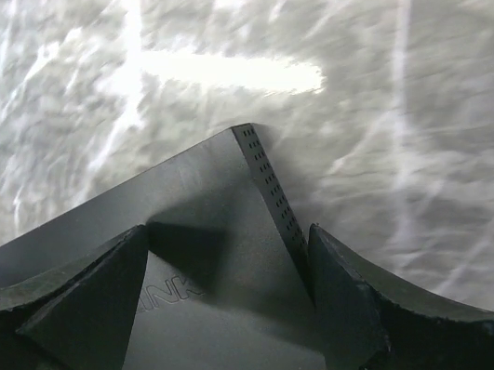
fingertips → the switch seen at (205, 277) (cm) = 2
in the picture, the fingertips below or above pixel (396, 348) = above
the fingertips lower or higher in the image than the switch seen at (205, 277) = higher
